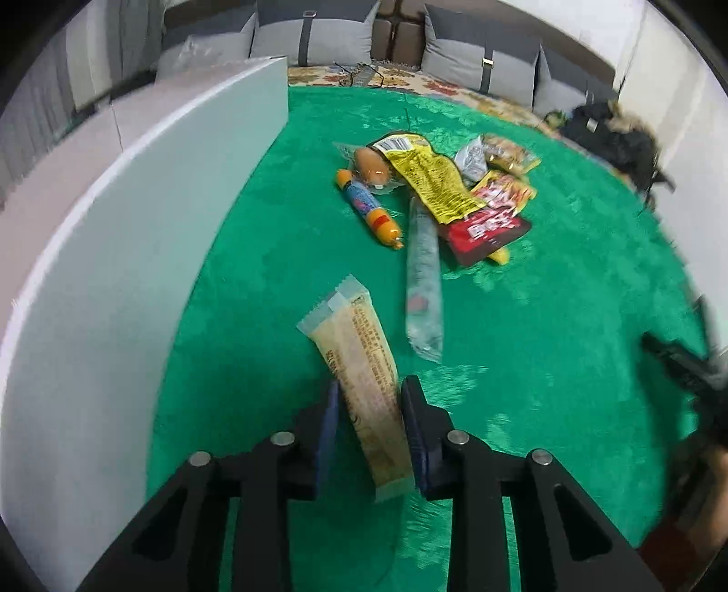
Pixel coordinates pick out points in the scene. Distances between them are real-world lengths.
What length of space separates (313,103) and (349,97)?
0.07m

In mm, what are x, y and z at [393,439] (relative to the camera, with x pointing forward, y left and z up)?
(118, -12, -57)

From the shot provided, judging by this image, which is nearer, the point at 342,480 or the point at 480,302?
the point at 342,480

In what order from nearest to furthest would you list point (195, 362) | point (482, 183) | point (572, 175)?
point (195, 362) → point (482, 183) → point (572, 175)

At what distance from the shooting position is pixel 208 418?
0.12 metres

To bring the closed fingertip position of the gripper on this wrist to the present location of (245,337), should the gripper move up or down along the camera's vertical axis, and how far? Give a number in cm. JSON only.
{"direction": "up", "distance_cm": 2.1}

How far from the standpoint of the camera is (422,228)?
187 mm

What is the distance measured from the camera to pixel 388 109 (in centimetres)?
36.3

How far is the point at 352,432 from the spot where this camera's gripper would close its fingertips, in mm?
26

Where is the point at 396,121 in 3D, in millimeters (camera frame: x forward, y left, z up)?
(334, -42, 276)

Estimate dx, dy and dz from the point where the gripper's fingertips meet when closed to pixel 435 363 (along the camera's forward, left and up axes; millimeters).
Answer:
(25, -39, 6)

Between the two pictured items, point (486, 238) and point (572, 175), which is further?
point (572, 175)

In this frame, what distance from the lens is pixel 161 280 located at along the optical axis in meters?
0.12

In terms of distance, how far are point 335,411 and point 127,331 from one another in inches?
4.17

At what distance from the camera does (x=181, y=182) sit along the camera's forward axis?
127mm

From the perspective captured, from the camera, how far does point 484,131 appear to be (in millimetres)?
372

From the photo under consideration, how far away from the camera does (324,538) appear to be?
0.10 m

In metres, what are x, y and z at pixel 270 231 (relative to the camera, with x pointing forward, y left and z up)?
(0.195, 0.072, 0.061)

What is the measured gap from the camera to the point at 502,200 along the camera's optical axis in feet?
0.73

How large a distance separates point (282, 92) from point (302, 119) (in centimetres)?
6.7

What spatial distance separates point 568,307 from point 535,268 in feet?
0.14

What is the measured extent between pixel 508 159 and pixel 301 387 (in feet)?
1.08

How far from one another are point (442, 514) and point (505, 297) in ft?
0.49

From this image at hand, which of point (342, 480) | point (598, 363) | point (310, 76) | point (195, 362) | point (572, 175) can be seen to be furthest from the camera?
point (310, 76)

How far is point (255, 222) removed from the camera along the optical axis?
0.653 ft

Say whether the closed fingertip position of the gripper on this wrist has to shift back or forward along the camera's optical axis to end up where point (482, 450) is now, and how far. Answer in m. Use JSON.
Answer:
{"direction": "back", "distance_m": 0.060}

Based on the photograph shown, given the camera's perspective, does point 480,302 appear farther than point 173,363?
Yes
